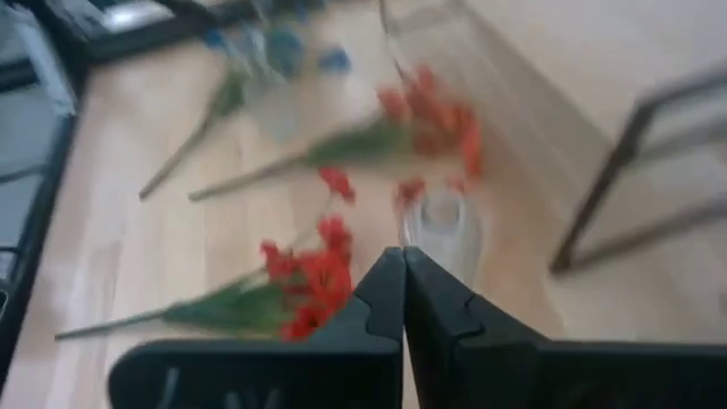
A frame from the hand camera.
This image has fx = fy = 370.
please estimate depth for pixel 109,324 Around 13.4 inches.
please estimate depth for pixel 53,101 Around 21.6 inches.
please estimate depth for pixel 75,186 Around 17.7 inches.
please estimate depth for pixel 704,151 Around 13.8 inches.
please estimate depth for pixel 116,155 Around 18.5 inches.
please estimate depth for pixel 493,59 Around 18.3 inches.
